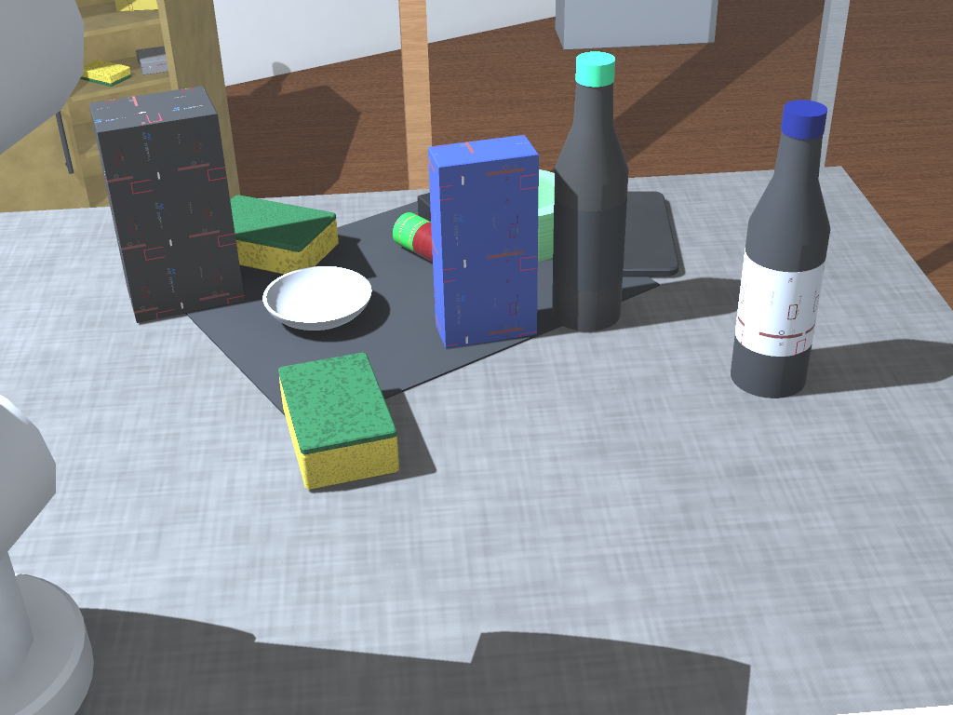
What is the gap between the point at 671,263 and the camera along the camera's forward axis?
1.128 metres

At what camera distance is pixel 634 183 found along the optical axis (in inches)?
50.71

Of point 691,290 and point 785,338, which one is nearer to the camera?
point 785,338

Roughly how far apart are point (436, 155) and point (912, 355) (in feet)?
1.399

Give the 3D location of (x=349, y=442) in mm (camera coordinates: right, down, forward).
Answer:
(-90, 60, 870)

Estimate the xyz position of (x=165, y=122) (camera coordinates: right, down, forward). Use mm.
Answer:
(-251, -189, 989)

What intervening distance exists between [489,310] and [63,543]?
38.2 cm

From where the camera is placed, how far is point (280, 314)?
1068 millimetres

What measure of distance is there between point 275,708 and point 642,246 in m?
0.600

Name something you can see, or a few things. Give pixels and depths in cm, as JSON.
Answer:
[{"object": "sponge", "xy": [281, 235], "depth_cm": 113.4}]

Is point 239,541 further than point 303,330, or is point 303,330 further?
point 303,330

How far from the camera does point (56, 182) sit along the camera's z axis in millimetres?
2723

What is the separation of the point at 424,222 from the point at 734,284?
0.291 meters

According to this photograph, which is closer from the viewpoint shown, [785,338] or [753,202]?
[785,338]

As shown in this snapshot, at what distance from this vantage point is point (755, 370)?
0.962 meters

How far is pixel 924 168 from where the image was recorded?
323.1 cm

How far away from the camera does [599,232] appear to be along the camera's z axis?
99.8 cm

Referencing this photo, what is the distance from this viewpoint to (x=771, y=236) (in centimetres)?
89.7
